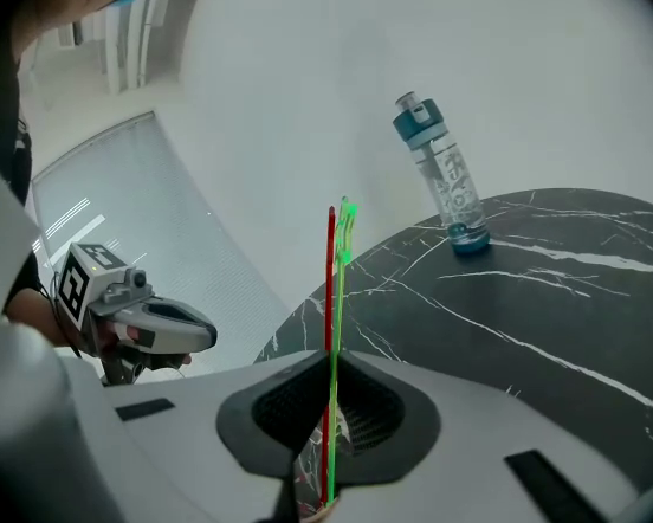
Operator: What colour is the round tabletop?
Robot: The tabletop is black or dark grey with white veins.
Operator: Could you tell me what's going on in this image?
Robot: A gripper with red and green lines drawn over the view points toward a round, marble-patterned table with a clear bottle on it, while a hand at the left holds a device with a black-and-white marker cube.
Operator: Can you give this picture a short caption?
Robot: Gripper facing a bottle on a marbled table
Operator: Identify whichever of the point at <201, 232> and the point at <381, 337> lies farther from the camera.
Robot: The point at <201, 232>
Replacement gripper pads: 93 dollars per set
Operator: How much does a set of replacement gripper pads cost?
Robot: 93 dollars
